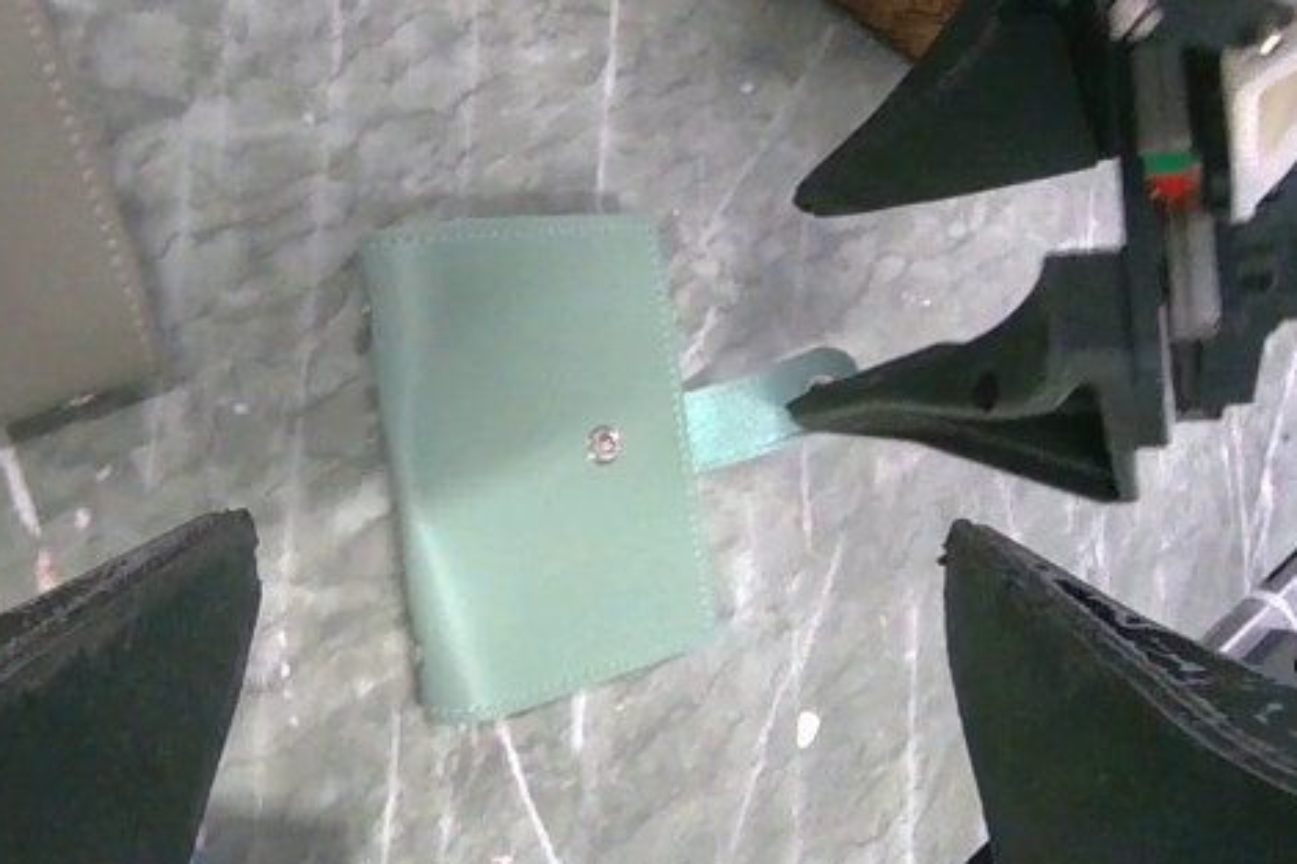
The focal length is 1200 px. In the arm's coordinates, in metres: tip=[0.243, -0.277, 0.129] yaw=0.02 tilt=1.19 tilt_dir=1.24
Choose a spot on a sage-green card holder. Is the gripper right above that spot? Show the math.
Sage-green card holder: pixel (556, 443)
Spot straight below the gripper: (230, 557)
Gap right in the image ≈ 0.063 m
Gap up in the image ≈ 0.027 m
Image right, in the arm's axes = (cos(yaw), sin(yaw)) = (cos(0.02), sin(0.02)) = (1.000, 0.020)
Image up, in the arm's axes = (-sin(yaw), cos(yaw)) = (-0.020, 1.000)
Move = gap right * image right + gap up * image up = 0.063 * (1.000, 0.020) + 0.027 * (-0.020, 1.000) = (0.062, 0.028) m
Goal = tip + move = (0.243, -0.277) + (0.062, 0.028) = (0.305, -0.249) m
Length of the move = sqrt(0.062^2 + 0.028^2) = 0.068 m
Lined up (within 0.02 m)? 0.068 >= 0.02, so no
